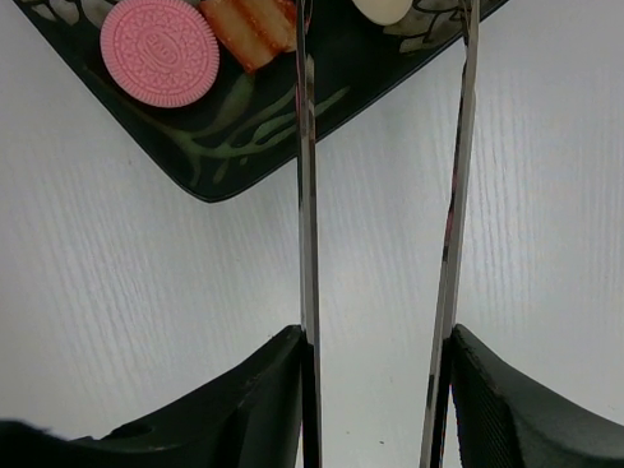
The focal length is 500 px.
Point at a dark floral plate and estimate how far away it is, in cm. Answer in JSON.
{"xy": [218, 144], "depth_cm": 21.2}
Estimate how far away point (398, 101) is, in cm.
23.9
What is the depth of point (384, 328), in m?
0.274
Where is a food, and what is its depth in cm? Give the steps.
Pixel: (253, 17)
Edge pixels: (219, 39), (290, 1)
Span in the image = √((290 − 219)² + (39 − 1)²) = 81 px
Actual span ≈ 3.3 cm
Depth = focal length × actual span / span in the image = 500 × 3.3 / 81 = 20.4 cm
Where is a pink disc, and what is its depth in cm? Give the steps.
Pixel: (158, 45)
Edge pixels: (122, 87), (198, 12)
Span in the image = √((198 − 122)² + (87 − 12)²) = 107 px
Actual span ≈ 4.3 cm
Depth = focal length × actual span / span in the image = 500 × 4.3 / 107 = 20.1 cm
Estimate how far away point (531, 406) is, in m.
0.087
